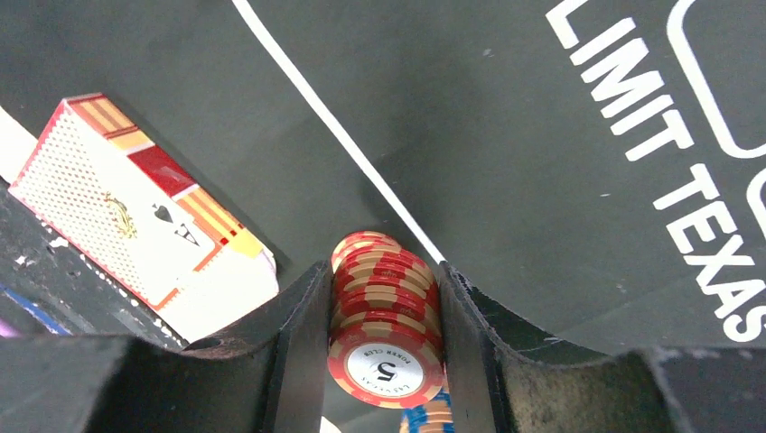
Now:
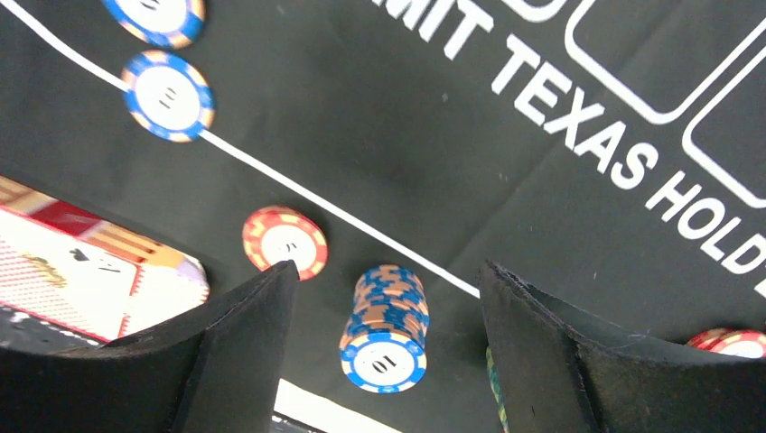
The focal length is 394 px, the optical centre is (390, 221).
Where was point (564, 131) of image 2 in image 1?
[701, 267]
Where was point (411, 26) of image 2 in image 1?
[607, 118]
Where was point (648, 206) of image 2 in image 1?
hidden
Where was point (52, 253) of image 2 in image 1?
[135, 201]
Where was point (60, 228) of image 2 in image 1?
[156, 180]
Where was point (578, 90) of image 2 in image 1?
[736, 237]
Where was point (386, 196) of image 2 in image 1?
[497, 264]
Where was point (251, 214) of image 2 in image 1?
[354, 233]
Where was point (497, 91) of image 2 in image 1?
[658, 208]
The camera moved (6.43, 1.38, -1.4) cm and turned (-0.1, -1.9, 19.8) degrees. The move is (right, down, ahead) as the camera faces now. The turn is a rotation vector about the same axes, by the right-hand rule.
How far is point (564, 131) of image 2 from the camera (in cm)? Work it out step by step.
Match in image 1: (701, 267)
Lens distortion: small
Corrected for the turn = (701, 267) rotated by (0.1, 1.9, -19.8) degrees = (720, 154)
Parallax in x = 720 − 564 = 156 px
Pixels from centre = 720 − 390 = 330 px
Depth = (focal length × move right − pixels from centre × move ahead) ÷ parallax = (394 × 6.43 − 330 × (-1.4)) ÷ 156 = (2533.42 − (-462)) ÷ 156 = 2995.42 ÷ 156 = 19.2 cm
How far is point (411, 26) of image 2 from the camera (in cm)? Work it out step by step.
Match in image 1: (607, 118)
Lens distortion: small
Corrected for the turn = (607, 118) rotated by (0.1, 1.9, -19.8) degrees = (575, 45)
Parallax in x = 575 − 411 = 164 px
Pixels from centre = 575 − 390 = 185 px
Depth = (focal length × move right − pixels from centre × move ahead) ÷ parallax = (394 × 6.43 − 185 × (-1.4)) ÷ 164 = (2533.42 − (-259)) ÷ 164 = 2792.42 ÷ 164 = 17.0 cm
